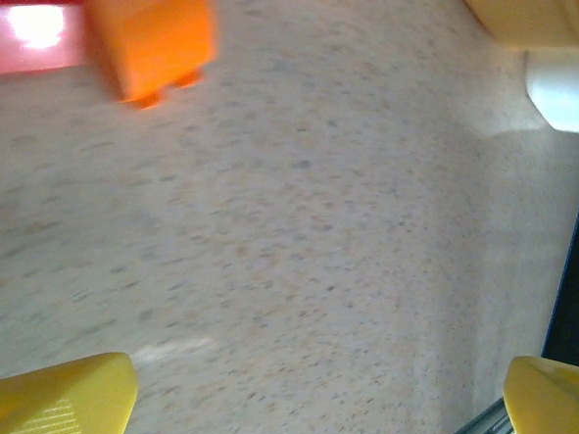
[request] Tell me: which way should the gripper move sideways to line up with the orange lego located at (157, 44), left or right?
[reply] left
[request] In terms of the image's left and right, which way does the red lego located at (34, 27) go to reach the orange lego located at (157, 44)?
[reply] right
